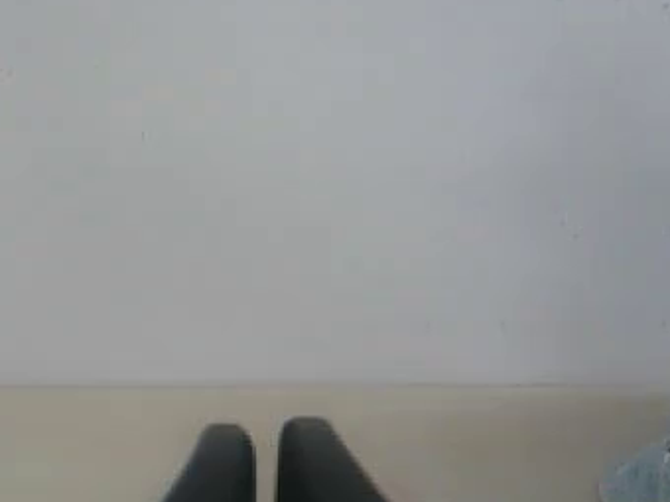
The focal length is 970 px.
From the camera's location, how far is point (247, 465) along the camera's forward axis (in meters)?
0.10

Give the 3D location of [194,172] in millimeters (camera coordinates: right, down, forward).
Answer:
(-98, -55, 671)

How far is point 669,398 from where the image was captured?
2.297ft

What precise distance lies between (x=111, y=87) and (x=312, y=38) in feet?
0.46

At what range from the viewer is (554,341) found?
27.91 inches

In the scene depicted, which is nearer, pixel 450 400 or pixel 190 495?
pixel 190 495

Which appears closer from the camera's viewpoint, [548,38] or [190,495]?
[190,495]

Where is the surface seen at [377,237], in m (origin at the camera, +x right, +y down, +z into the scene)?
(0.030, -0.010, 0.685)

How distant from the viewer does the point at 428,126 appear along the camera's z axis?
2.159 ft

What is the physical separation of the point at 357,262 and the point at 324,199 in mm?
53

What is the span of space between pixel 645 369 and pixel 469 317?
0.13 m

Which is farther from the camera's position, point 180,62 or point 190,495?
point 180,62

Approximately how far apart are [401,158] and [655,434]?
0.802 feet

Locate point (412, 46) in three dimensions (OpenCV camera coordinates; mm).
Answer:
(50, -133, 641)

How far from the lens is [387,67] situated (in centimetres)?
64.6

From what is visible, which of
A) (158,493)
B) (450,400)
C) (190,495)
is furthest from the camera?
(450,400)

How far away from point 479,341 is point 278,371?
0.15 metres

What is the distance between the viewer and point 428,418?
2.205 feet

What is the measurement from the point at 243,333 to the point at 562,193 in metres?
0.25

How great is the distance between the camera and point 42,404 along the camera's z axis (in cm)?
70.3

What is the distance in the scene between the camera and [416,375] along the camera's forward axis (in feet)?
2.37

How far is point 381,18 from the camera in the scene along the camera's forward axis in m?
0.64

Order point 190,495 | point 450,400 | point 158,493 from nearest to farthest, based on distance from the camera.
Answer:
point 190,495
point 158,493
point 450,400
